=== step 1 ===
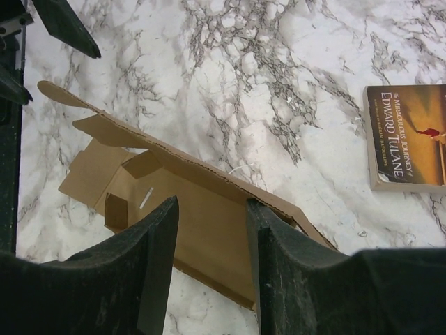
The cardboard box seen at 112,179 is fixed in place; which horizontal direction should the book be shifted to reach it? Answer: left
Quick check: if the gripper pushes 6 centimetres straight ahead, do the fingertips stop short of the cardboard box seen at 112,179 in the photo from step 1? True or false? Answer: true
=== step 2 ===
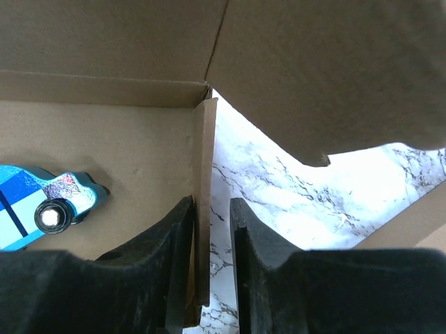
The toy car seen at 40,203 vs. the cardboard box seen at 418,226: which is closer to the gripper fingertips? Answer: the toy car
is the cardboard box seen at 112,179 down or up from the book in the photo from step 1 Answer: down
